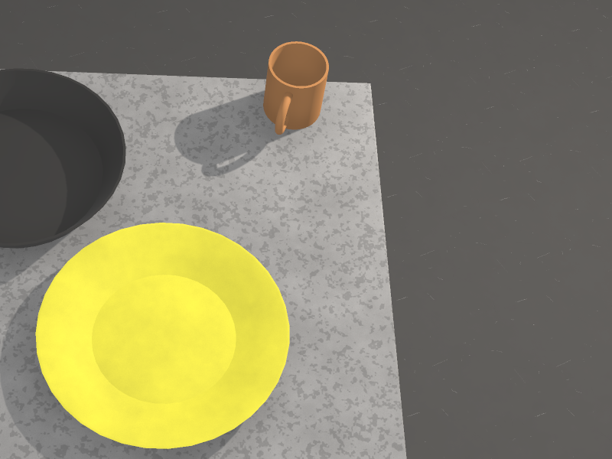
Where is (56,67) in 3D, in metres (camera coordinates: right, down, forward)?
(-0.534, -0.347, 2.370)

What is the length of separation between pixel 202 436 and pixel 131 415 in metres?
0.076

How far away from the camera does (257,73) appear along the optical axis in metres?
2.424

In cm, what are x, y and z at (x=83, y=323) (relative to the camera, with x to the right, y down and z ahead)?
(-23.3, 9.9, 115.9)

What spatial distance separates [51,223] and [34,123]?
0.461 feet

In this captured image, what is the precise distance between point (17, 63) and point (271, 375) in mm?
1448

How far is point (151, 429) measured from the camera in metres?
1.097

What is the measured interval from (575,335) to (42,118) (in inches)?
49.26

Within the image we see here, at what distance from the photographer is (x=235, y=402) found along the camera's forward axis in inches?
44.21

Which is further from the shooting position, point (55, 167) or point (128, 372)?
point (55, 167)

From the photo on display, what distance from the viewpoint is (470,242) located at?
2.252 m

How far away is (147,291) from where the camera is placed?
1.191 meters

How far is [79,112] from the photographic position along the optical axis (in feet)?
4.230

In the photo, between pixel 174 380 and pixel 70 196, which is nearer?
pixel 174 380

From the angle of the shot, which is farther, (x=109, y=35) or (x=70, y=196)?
(x=109, y=35)

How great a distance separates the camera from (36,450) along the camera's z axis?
108.8 centimetres

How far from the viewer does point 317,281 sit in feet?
4.022
